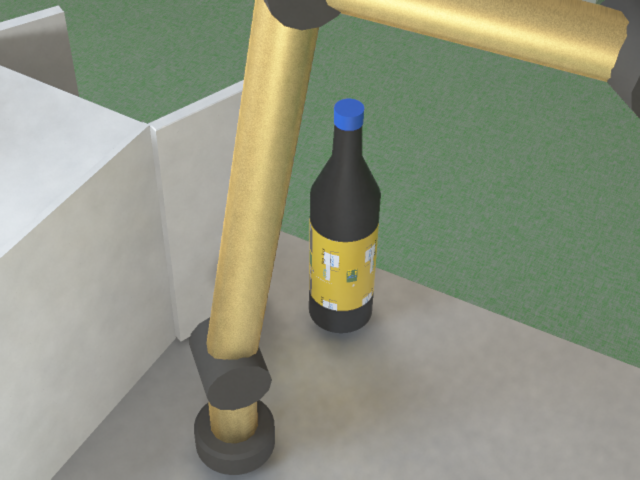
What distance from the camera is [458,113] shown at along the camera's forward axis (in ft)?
8.98

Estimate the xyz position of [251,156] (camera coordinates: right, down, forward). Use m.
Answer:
(-0.054, -0.066, 0.843)

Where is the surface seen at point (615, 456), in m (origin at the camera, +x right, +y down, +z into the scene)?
(0.313, 0.229, 1.129)

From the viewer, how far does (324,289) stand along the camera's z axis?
119.9 centimetres

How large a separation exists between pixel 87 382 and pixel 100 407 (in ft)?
0.18

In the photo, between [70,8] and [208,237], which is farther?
[70,8]

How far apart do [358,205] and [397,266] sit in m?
1.25

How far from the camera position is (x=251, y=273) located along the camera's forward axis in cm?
92.4

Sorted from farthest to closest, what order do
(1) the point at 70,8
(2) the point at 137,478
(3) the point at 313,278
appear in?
(1) the point at 70,8
(3) the point at 313,278
(2) the point at 137,478

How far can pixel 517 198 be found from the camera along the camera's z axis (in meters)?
2.51

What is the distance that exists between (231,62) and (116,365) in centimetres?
185.1

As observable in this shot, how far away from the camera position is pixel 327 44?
294.6cm

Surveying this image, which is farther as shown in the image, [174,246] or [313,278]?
[313,278]

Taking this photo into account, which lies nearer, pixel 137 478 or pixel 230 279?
pixel 230 279

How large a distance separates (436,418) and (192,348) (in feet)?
0.96

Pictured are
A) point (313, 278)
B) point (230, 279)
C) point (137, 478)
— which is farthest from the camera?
point (313, 278)

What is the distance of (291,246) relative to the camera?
52.91 inches

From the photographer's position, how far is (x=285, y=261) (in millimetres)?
1325

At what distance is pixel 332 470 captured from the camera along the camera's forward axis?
1111 millimetres

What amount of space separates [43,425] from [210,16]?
7.061 ft

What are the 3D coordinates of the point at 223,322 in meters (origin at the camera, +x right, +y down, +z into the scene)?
(-0.088, 0.075, 0.970)

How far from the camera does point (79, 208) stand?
0.96 metres

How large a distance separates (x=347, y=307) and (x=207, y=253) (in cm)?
17.3
